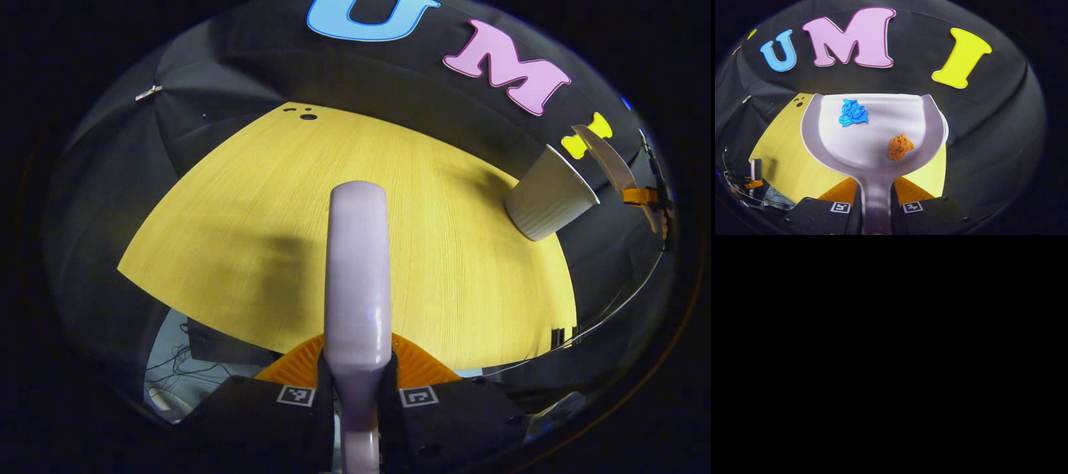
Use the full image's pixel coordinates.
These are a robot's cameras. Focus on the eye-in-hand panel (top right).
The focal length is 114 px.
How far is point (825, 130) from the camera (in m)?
0.161
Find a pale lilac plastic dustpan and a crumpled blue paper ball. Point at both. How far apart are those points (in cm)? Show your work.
Pale lilac plastic dustpan: at (874, 143), depth ≈ 15.5 cm
Crumpled blue paper ball: at (853, 113), depth ≈ 16.8 cm
Gap across the image ≈ 5.9 cm
Depth gap = 16.8 − 15.5 = 1.3 cm
Straight-line distance = √(gap across the image² + depth gap²) = √(5.9² + 1.3²) = 6.0 cm
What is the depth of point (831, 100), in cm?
18.0
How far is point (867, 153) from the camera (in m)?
0.150
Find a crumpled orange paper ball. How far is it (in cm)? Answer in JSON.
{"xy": [899, 147], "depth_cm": 15.2}
